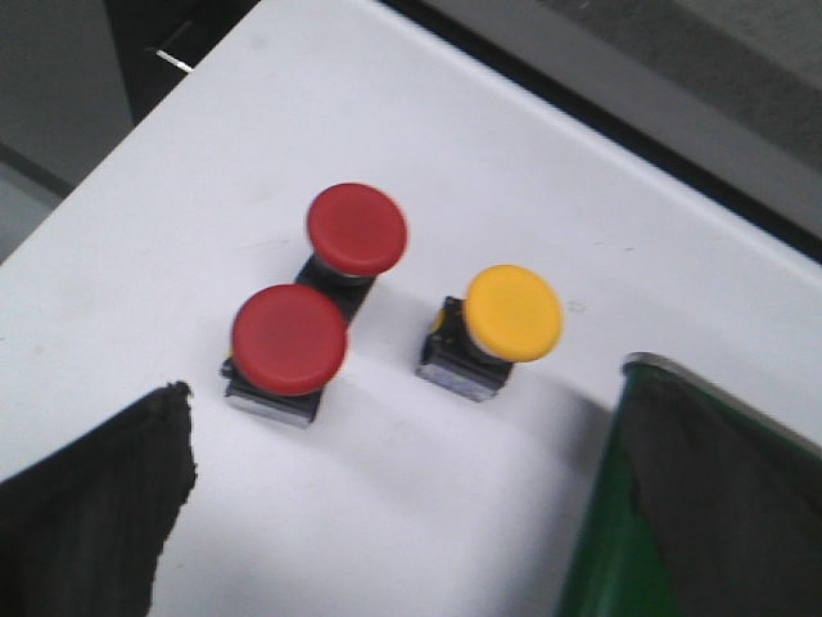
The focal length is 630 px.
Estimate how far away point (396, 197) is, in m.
0.33
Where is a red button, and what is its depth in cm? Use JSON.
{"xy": [289, 337], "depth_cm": 20.9}
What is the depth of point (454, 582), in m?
0.26
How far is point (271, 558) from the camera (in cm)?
24.8
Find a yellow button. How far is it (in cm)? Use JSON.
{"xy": [511, 309], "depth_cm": 23.4}
